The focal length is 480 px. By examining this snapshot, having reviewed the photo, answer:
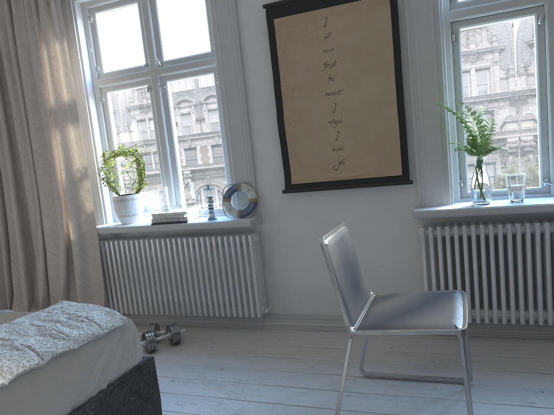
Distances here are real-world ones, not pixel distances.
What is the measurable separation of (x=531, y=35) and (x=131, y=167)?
8.88 ft

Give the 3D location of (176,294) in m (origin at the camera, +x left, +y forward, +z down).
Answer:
(0.69, 3.28, 0.54)

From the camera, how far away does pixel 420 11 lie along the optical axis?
102 inches

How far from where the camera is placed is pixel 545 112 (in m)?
2.55

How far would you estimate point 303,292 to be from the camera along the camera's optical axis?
310 centimetres

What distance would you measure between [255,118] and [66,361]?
6.13ft

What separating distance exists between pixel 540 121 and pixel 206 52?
2.06 m

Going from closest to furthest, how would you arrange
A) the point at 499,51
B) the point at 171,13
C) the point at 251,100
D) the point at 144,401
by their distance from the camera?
the point at 144,401, the point at 499,51, the point at 251,100, the point at 171,13

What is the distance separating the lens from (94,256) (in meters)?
3.41

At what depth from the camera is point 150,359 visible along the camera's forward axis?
6.80 ft

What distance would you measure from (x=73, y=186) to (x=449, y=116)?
2489 millimetres

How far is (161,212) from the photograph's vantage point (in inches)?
129

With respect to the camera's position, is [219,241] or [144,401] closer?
[144,401]

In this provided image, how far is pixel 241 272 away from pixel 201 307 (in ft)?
1.36

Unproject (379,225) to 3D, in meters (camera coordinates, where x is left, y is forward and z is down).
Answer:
(-0.61, 2.86, 0.05)

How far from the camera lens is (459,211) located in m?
2.51

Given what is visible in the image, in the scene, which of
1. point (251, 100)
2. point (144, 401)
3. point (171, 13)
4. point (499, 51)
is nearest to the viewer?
point (144, 401)

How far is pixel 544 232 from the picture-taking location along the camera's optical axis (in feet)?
8.03

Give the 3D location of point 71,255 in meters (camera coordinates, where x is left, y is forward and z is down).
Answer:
(1.48, 3.45, 0.28)

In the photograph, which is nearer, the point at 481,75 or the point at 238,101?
the point at 481,75

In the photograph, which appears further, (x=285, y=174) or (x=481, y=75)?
(x=285, y=174)

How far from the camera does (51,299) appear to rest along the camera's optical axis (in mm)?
3491

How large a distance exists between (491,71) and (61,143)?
2744mm
